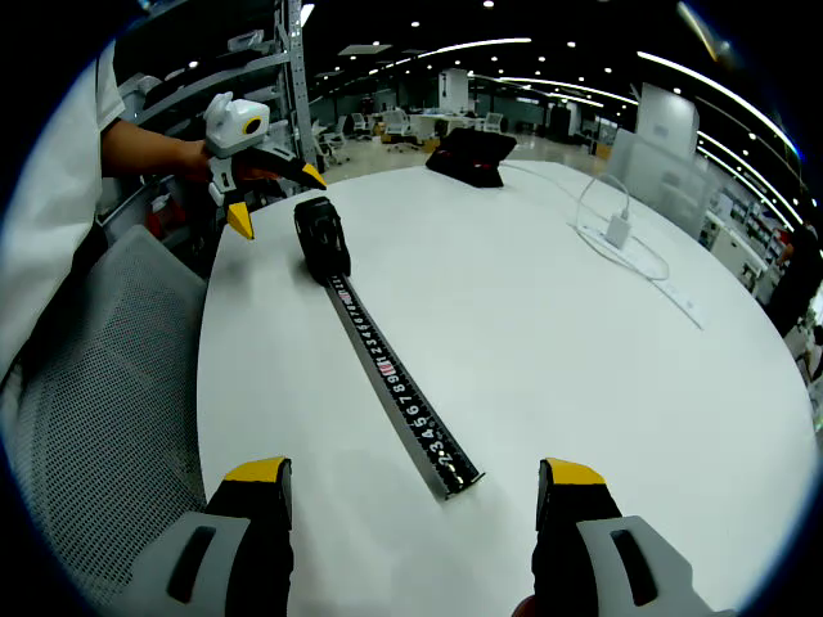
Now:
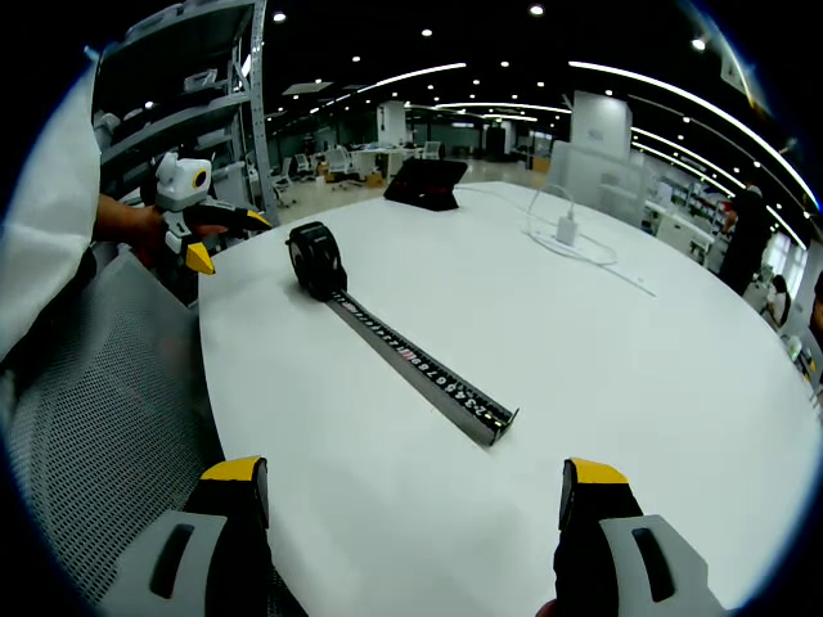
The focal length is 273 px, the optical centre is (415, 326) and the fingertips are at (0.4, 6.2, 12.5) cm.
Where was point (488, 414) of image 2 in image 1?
[451, 465]
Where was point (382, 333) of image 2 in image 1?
[368, 336]
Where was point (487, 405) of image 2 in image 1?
[454, 454]
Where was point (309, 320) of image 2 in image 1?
[305, 306]
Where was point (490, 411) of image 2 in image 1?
[455, 463]
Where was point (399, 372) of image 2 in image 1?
[374, 387]
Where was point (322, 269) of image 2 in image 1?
[324, 249]
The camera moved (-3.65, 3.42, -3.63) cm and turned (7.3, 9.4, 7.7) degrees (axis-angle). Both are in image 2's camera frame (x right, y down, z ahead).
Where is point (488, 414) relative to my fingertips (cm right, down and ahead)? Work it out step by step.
Match in image 1: (451, 465)
Lens distortion: small
Corrected for the turn = (451, 465) rotated by (-7.3, -9.4, -7.7) degrees = (429, 506)
Disparity in y = 506 - 414 = 92 px
Pixels from centre = 506 - 326 = 180 px
Depth = (focal length × move down - pixels from centre × move ahead) / disparity = (273 × 3.42 - 180 × (-3.63)) / 92 = (933.66 - (-653.4)) / 92 = 1587.06 / 92 = 17.3 cm
Right of the camera ≈ 4.9 cm
Down from the camera ≈ 6.0 cm
From the fingertips = (right, down, depth) - fingertips = (4.9, 6.0, 17.3) - (0.4, 6.2, 12.5) = (4.5, -0.2, 4.8) cm
Between the fingers? no
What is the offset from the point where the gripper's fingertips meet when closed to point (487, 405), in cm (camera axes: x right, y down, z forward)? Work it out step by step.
Match in image 1: (454, 454)
Lens distortion: small
Corrected for the turn = (454, 454) rotated by (-7.3, -9.4, -7.7) degrees = (430, 493)
Disparity in y = 493 - 405 = 88 px
Pixels from centre = 493 - 326 = 167 px
Depth = (focal length × move down - pixels from centre × move ahead) / disparity = (273 × 3.42 - 167 × (-3.63)) / 88 = (933.66 - (-606.21)) / 88 = 1539.87 / 88 = 17.5 cm
Right of the camera ≈ 4.8 cm
Down from the camera ≈ 5.4 cm
From the fingertips = (right, down, depth) - fingertips = (4.8, 5.4, 17.5) - (0.4, 6.2, 12.5) = (4.4, -0.8, 5.0) cm
Between the fingers? no
